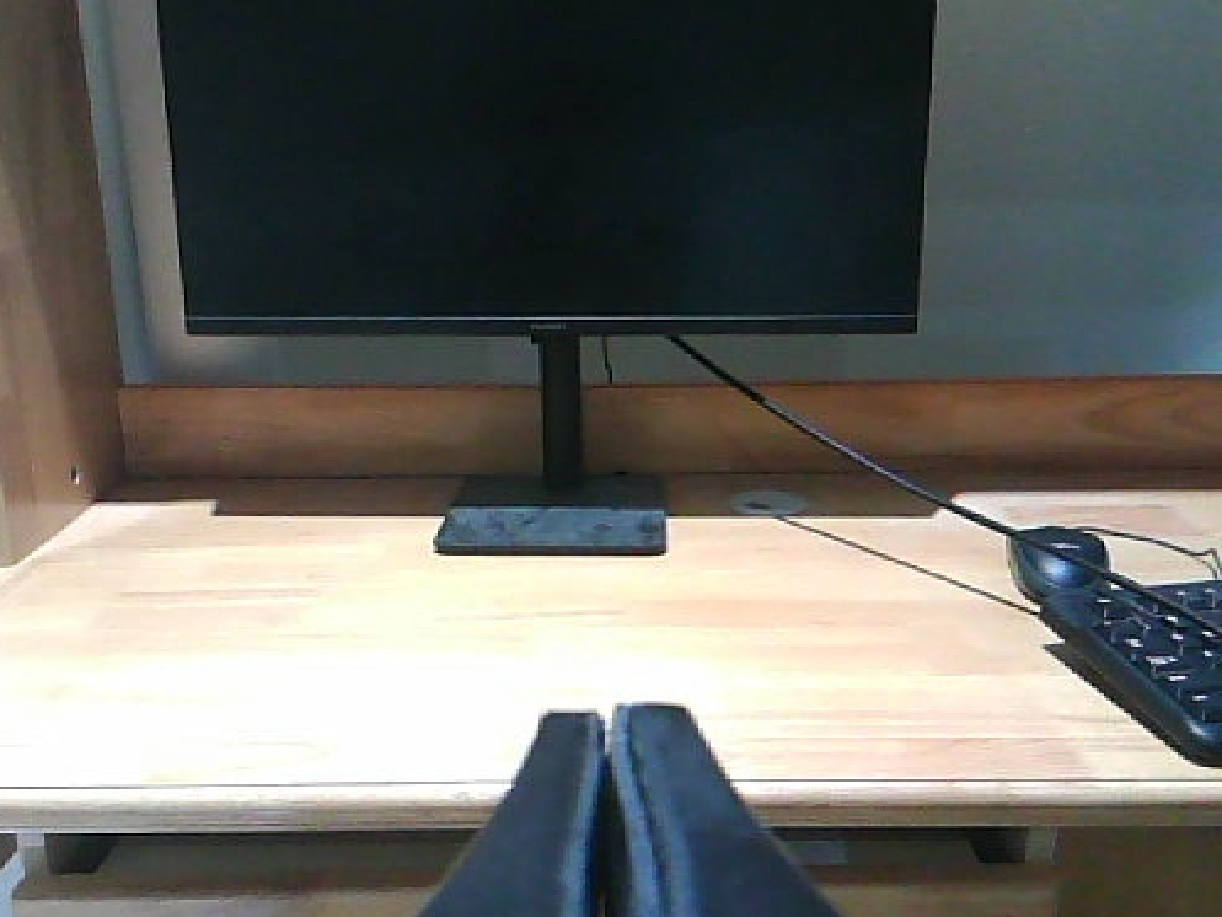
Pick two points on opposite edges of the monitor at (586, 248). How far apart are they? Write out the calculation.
True size ≈ 54.2 cm
Opposite edges: (180, 248), (920, 248)
Size in pixels = 920 - 180 = 740 px
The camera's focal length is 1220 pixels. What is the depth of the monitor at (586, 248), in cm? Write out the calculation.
Depth = focal length * true size / size in pixels = 1220 * 54.2 / 740 = 89.4 cm
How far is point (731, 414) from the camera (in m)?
1.081
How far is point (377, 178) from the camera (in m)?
0.890
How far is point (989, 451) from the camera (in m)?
1.101
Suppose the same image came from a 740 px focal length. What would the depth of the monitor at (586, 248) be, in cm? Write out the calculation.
Depth = focal length * true size / size in pixels = 740 * 54.2 / 740 = 54.2 cm
